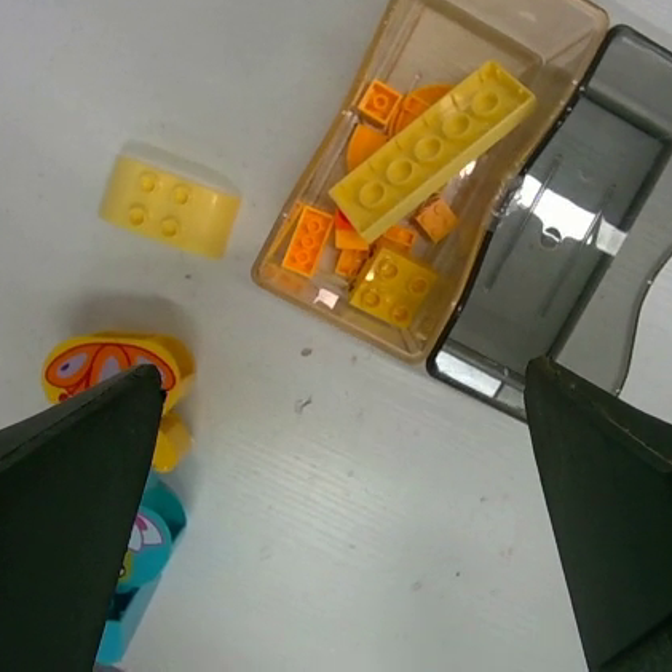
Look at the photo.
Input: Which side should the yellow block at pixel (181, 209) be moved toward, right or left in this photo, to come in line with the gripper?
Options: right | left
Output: right
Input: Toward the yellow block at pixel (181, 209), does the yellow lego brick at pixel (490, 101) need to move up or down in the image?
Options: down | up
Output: down
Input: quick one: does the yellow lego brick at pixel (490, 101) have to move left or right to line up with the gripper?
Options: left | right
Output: left
